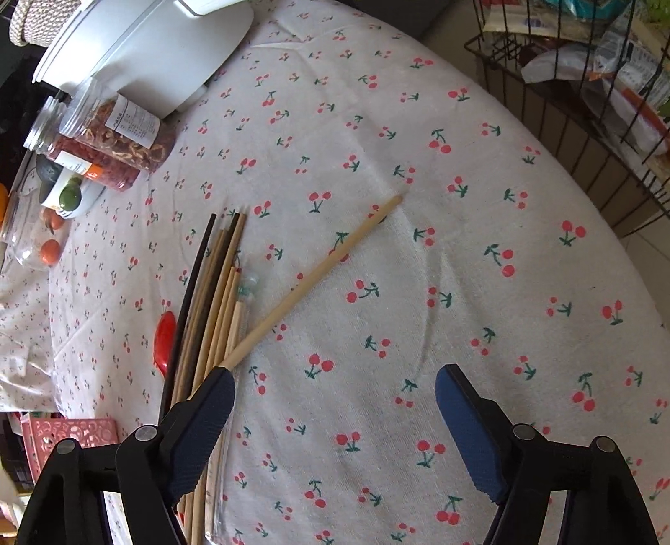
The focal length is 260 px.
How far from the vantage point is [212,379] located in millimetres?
100

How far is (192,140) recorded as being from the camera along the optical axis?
25.3 centimetres

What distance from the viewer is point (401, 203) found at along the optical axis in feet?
0.54

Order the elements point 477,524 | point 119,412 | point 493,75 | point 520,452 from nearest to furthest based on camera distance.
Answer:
point 520,452 → point 477,524 → point 119,412 → point 493,75

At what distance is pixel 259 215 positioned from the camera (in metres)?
0.20

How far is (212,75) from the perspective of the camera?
27.0cm

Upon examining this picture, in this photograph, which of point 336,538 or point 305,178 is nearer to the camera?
point 336,538

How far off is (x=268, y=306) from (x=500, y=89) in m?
0.36

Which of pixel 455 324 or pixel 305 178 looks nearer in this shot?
pixel 455 324

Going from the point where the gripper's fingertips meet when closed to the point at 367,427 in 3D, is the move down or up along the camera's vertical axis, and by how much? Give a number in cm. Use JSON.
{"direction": "down", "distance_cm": 3.8}

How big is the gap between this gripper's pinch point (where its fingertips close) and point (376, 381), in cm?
3.2

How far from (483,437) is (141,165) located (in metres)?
0.35

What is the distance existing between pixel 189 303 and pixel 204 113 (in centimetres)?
19.3

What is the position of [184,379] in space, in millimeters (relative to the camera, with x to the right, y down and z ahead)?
(-108, 70, 195)

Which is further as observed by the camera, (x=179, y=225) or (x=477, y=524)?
(x=179, y=225)

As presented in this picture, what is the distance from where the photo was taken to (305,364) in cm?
16.8

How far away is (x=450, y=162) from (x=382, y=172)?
40mm

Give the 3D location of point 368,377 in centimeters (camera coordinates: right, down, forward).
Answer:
(1.6, 4.9, 15.2)

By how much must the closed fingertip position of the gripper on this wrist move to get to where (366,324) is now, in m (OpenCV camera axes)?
(0.014, -0.015, 0.030)

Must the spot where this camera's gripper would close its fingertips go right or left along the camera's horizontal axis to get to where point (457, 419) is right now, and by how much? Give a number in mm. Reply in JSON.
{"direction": "right", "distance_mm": 40}

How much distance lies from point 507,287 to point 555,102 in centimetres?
25.8

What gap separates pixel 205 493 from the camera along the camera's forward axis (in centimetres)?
17.3

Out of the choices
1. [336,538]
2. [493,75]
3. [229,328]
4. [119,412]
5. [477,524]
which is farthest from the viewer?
[493,75]

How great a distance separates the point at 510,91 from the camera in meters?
0.27

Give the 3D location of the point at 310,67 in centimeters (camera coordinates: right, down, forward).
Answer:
(-2.2, -18.1, 21.5)

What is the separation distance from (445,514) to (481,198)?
166 millimetres

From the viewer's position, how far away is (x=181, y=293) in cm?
21.9
